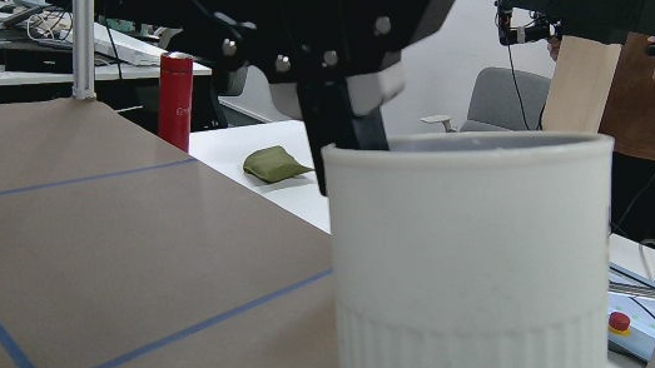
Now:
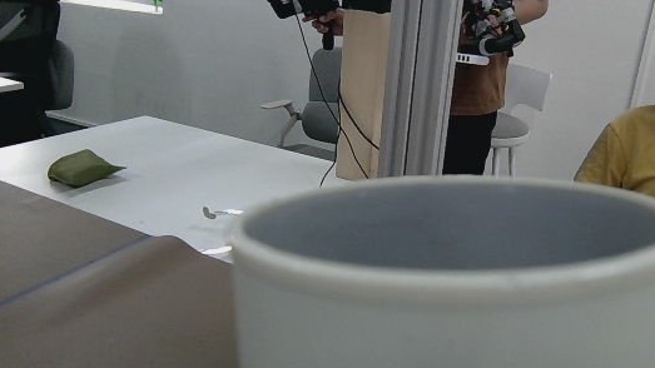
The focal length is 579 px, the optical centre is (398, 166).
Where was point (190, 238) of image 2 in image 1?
hidden
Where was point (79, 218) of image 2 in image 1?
[294, 223]
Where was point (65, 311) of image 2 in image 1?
[300, 331]
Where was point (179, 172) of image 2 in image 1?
hidden
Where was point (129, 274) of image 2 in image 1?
hidden
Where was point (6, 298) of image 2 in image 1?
[240, 304]
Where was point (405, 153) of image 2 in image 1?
out of view
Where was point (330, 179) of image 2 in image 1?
hidden
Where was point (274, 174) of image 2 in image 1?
hidden
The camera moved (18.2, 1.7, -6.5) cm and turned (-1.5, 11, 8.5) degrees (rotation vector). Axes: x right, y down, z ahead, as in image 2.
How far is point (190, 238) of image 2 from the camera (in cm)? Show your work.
Match in image 1: hidden, so can't triangulate
Depth ≈ 104.5 cm
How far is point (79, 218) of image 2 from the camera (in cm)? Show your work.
Match in image 1: (294, 223)
Lens distortion: small
Corrected for the turn = (294, 223) rotated by (1.5, -11, -8.5) degrees = (184, 234)
Disparity in x = 184 − 79 = 105 px
Pixels from centre = 184 − 398 = -214 px
Depth = (focal length × move right − pixels from centre × move ahead) / disparity = (579 × 18.2 − (-214) × (-6.5)) / 105 = (10537.8 − 1391) / 105 = 9146.8 / 105 = 87.1 cm
